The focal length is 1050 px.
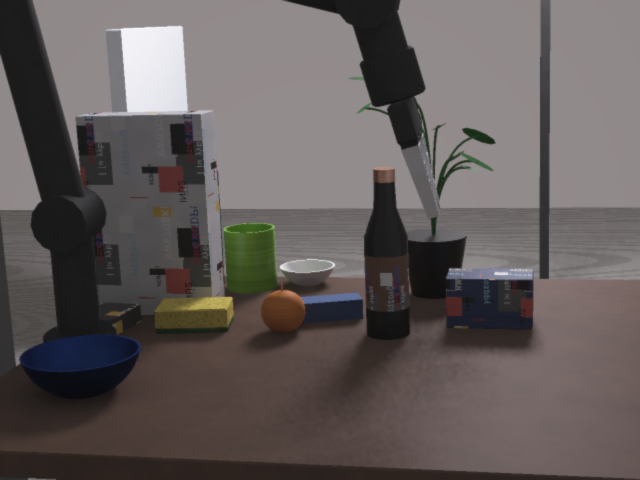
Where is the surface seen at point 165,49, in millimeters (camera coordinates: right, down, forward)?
(-552, -681, 3745)

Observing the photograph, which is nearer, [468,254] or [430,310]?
[430,310]

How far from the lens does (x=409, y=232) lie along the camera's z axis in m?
1.66

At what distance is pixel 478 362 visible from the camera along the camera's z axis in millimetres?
1319

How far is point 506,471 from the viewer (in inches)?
39.51

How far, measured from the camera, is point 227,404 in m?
1.21

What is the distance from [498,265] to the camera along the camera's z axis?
4660 mm

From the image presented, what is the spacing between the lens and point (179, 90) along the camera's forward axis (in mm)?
3896

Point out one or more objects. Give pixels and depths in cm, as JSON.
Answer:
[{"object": "bowl", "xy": [81, 358], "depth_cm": 132.7}]

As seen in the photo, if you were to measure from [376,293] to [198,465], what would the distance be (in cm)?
43.8

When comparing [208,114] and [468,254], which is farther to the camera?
[468,254]

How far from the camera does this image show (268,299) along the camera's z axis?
146.4cm

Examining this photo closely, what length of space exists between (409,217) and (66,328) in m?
4.56

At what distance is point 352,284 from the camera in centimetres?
173.0

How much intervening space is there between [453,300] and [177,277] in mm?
416

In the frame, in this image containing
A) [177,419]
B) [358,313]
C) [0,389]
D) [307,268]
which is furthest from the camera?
[307,268]

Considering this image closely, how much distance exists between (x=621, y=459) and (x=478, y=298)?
1.498ft

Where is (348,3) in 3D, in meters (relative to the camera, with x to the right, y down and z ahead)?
(0.033, -0.275, 1.219)
